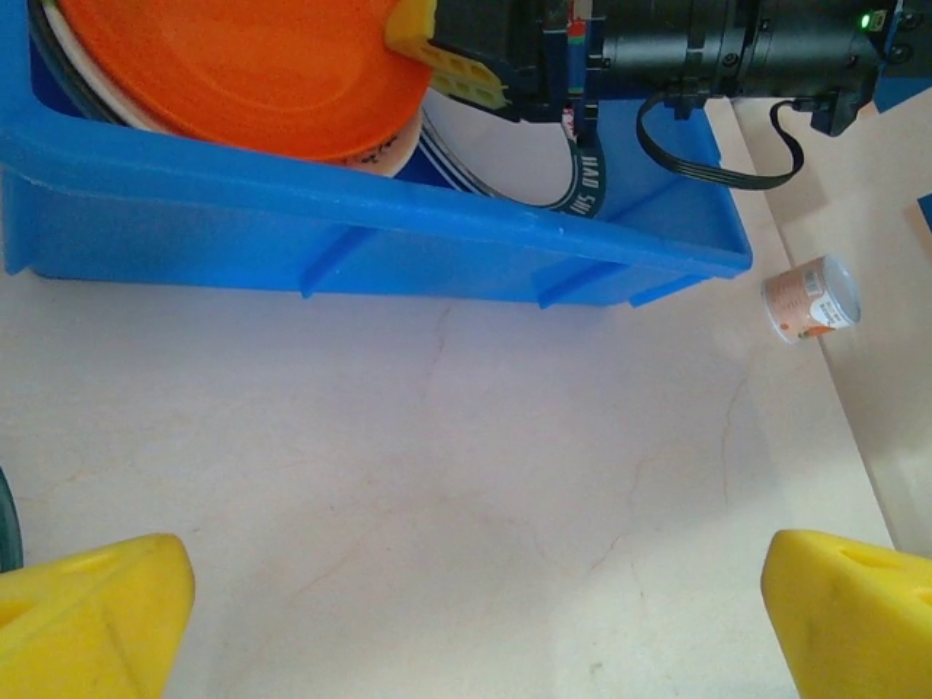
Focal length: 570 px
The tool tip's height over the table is 145 millimeters.
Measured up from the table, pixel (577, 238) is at 97 millimeters.
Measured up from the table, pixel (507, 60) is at 102 millimeters.
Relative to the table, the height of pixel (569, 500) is 0 millimeters.
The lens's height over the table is 223 millimeters.
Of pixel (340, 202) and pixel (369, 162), pixel (369, 162) is lower.
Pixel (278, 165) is 97 millimeters above the table.
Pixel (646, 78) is 133 millimeters above the table.
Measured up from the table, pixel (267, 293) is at 0 millimeters.
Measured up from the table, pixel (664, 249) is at 97 millimeters.
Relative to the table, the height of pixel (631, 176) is 45 millimeters.
